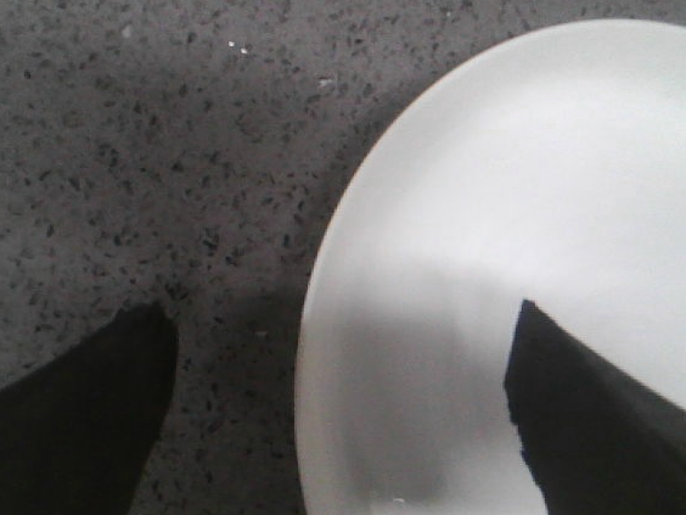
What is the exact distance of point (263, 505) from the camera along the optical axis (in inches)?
5.60

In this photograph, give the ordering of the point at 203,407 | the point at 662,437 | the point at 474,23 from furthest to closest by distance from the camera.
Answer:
the point at 474,23
the point at 203,407
the point at 662,437

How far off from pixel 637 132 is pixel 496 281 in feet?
0.200

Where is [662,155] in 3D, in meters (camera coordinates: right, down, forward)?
(0.092, -0.030, 0.172)

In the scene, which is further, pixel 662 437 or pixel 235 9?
pixel 235 9

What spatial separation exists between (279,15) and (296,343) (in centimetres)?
8.7

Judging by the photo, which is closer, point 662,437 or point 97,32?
point 662,437

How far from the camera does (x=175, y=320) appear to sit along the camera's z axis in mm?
143

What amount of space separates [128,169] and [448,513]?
4.47 inches

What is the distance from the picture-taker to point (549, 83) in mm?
156

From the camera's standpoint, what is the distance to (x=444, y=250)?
155 mm

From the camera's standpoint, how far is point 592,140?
0.166 meters

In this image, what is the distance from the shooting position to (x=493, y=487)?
0.500 feet

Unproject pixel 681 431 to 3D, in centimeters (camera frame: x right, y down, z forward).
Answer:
(4.2, 2.2, 7.6)

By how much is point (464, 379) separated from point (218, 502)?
66 mm

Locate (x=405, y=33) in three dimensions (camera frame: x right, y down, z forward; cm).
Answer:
(1.7, -6.2, 16.3)

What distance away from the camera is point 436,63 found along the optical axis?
0.538 feet

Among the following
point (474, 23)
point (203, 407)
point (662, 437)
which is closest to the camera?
point (662, 437)

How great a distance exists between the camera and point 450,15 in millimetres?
167

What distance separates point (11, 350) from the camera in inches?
5.35

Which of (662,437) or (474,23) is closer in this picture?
(662,437)

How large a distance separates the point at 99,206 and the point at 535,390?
105 millimetres

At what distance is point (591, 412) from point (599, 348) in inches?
3.22
